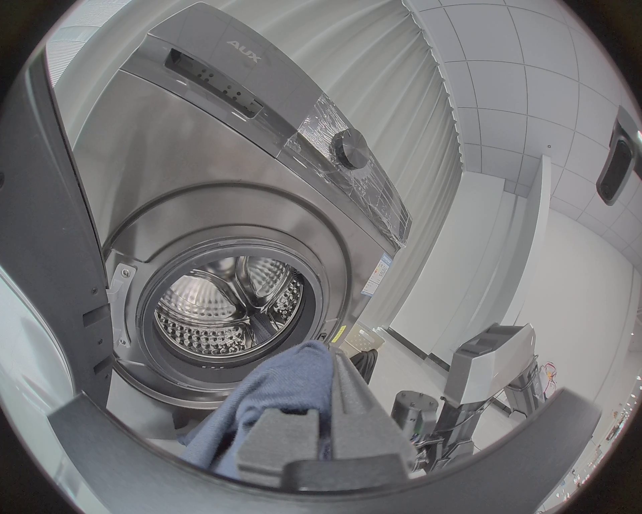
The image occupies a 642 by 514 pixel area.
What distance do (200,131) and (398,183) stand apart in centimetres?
136.9

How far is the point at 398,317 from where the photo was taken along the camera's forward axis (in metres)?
2.327

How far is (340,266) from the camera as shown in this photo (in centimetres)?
32.9

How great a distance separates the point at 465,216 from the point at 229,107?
2.994 m

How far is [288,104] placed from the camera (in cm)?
15.1

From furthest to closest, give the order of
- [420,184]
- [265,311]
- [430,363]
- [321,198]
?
[430,363]
[420,184]
[265,311]
[321,198]

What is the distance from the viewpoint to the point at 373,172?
0.897 feet

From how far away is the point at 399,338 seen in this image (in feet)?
7.312

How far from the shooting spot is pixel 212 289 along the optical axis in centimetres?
47.7

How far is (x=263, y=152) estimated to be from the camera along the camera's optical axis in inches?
6.57

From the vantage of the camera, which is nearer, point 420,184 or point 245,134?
point 245,134

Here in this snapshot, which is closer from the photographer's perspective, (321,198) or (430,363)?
(321,198)

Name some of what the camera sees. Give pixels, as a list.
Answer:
- navy shirt (282, 388)

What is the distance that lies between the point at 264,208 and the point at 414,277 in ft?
8.165

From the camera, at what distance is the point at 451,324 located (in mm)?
1902

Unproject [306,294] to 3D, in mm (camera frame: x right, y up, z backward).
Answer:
(-30, -79, -355)

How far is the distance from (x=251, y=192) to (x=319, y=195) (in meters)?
0.090

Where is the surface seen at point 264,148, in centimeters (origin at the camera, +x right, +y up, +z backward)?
(-6.1, 11.9, -16.5)
